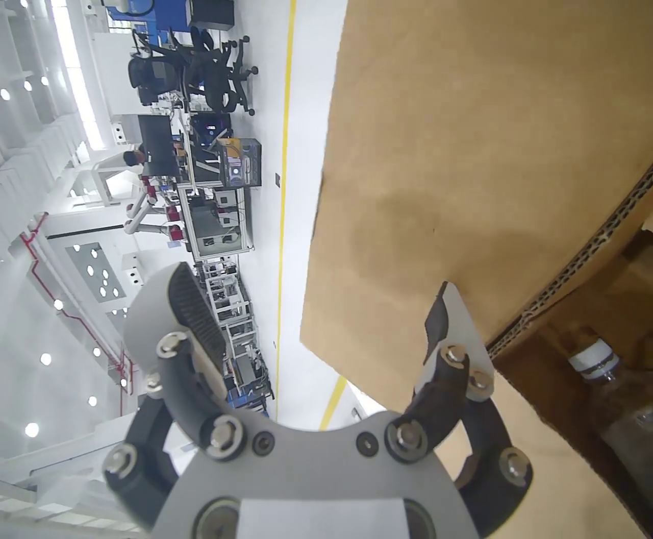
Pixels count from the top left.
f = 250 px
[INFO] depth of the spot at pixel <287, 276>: 2729 mm
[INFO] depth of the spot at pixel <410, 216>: 127 mm
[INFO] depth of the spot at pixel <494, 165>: 96 mm
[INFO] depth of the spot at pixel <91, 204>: 5447 mm
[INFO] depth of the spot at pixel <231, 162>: 2586 mm
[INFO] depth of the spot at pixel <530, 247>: 97 mm
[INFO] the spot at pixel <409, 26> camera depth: 93 mm
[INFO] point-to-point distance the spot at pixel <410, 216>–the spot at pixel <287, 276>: 2631 mm
